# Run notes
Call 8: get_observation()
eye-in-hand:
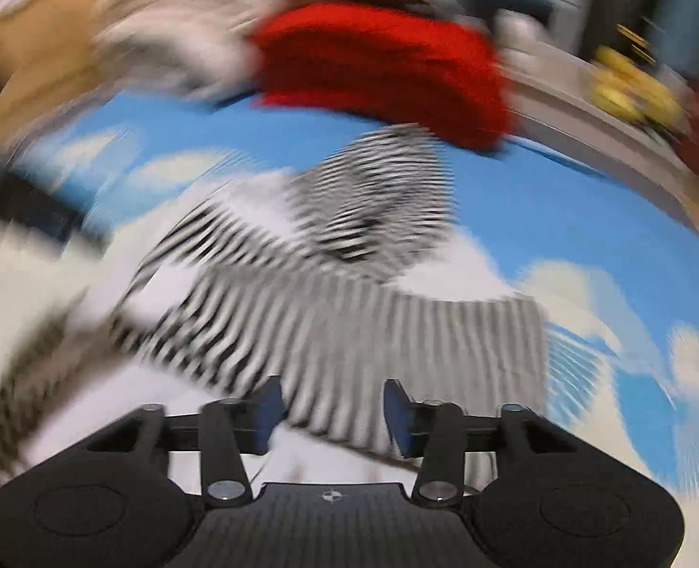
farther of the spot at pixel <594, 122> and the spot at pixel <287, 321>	The spot at pixel <594, 122>
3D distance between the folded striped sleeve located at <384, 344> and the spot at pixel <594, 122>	114.3 cm
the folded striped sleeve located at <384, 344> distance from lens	34.3 cm
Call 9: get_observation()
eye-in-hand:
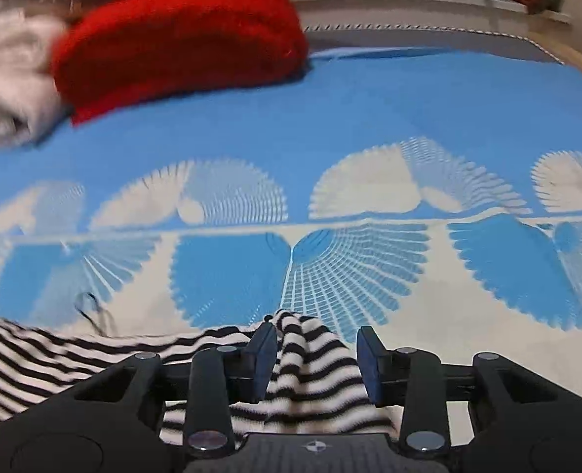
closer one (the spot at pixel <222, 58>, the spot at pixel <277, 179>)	The spot at pixel <277, 179>
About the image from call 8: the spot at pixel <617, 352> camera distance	37.3 cm
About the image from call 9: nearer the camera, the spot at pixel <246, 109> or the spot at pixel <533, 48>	The spot at pixel <246, 109>
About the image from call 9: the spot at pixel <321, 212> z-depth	41.7 cm
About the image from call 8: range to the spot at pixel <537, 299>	42.5 cm
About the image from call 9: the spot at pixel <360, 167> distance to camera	47.1 cm
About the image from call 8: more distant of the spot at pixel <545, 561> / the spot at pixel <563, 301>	The spot at pixel <563, 301>
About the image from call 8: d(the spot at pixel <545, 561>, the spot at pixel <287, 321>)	32.7 cm
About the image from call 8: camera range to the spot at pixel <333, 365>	32.2 cm
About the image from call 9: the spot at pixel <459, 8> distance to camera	95.7 cm
